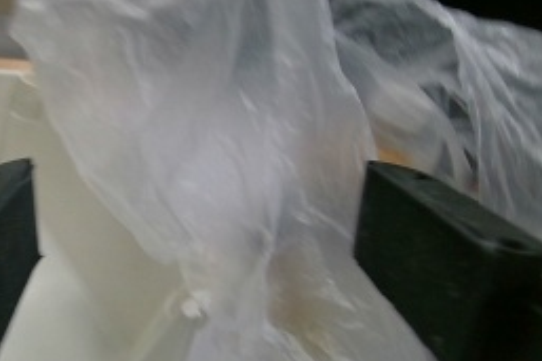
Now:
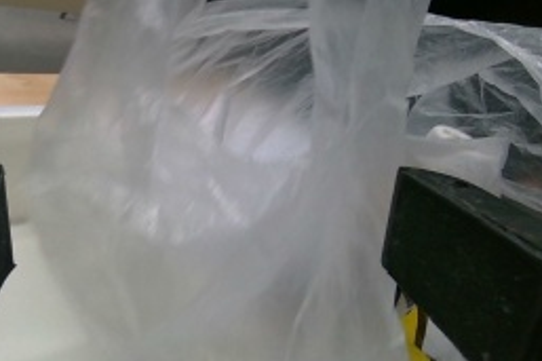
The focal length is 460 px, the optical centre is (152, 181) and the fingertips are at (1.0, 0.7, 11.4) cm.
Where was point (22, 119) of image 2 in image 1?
[1, 77]
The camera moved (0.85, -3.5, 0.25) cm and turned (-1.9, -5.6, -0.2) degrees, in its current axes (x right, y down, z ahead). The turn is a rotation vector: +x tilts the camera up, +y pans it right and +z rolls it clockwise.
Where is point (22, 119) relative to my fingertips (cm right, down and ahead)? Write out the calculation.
In image 1: (1, 77)
Lens distortion: small
With the camera's turn undone = (1, 77) rotated by (1.9, 5.6, 0.2) degrees = (49, 63)
Shift in y = 63 − 119 = -56 px
Pixels from centre = 63 − 181 = -118 px
Depth = (focal length × move down − pixels from centre × move ahead) ÷ shift = (460 × (-3.5) − (-118) × 0.25) ÷ (-56) = (-1610 − (-29.5)) ÷ (-56) = -1580.5 ÷ (-56) = 28.2 cm
Right of the camera = (x − centre x) × depth ÷ focal length = (22 − 152) × 28.2 ÷ 460 = -8.0 cm
Down from the camera = (y − centre y) × depth ÷ focal length = (119 − 181) × 28.2 ÷ 460 = -3.8 cm
Offset = (right, down, depth) − fingertips = (-8.0, -3.8, 28.2) − (1.0, 0.7, 11.4) = (-9.0, -4.5, 16.8) cm
Between the fingers? no
